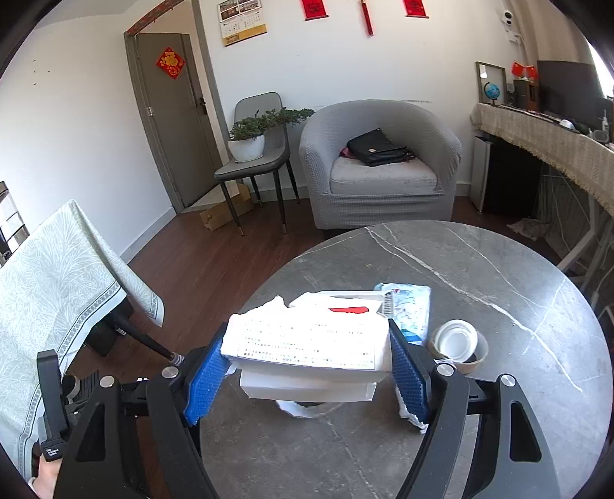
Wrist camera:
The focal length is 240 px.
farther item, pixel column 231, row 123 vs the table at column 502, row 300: pixel column 231, row 123
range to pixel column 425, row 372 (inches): 2.7
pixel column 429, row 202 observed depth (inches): 37.0
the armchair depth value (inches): 39.6
